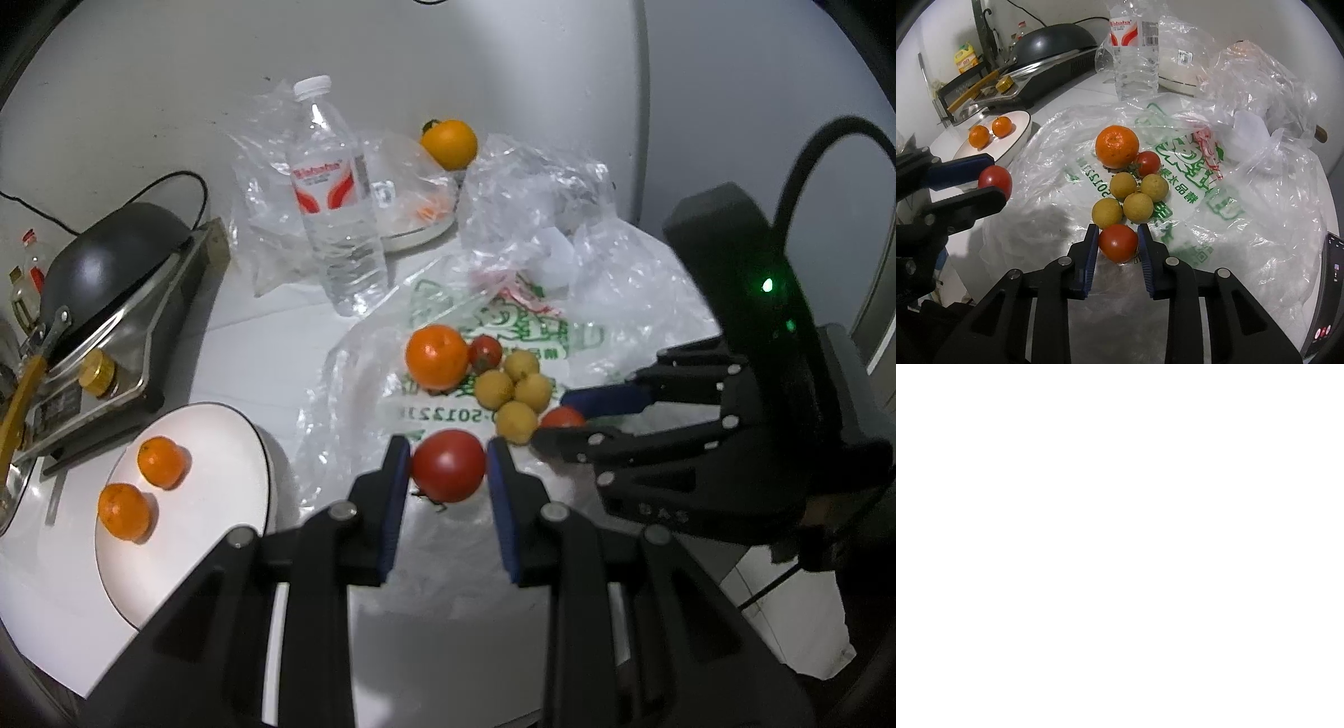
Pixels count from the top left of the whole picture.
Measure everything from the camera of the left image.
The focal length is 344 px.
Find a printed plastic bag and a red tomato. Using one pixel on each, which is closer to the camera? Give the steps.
Printed plastic bag: pixel (588, 348), depth ≈ 25.9 cm
Red tomato: pixel (448, 466), depth ≈ 11.4 cm
Comparison: 11.4 < 25.9
Answer: red tomato
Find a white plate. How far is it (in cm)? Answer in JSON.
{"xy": [218, 505], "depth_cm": 17.8}
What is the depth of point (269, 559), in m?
0.062
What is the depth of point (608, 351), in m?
0.252
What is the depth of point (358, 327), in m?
0.231
